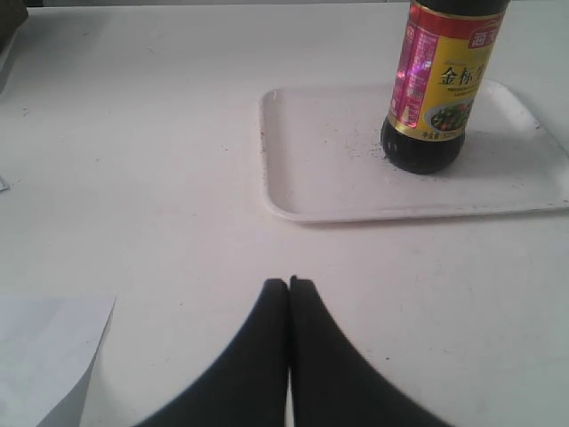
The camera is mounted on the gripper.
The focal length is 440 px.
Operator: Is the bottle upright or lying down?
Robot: Upright
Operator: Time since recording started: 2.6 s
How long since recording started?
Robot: 2.6 s
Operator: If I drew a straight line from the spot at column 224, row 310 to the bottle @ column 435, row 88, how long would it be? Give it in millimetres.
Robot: 208
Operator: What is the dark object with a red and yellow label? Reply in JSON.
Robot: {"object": "bottle"}
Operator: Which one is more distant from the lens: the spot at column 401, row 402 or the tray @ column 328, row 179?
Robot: tray @ column 328, row 179
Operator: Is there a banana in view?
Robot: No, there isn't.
